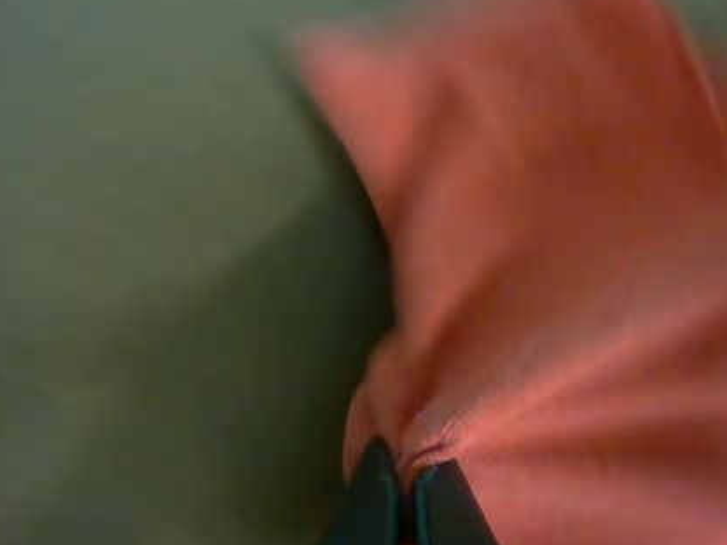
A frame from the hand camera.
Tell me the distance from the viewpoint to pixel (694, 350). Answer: 6.4 inches
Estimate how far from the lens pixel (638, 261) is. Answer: 6.5 inches
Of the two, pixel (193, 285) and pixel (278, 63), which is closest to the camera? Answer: pixel (193, 285)
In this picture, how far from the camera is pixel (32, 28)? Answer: 6.2 inches
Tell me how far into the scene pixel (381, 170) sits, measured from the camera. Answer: 6.4 inches
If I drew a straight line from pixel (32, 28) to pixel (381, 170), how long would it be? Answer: 4.0 inches
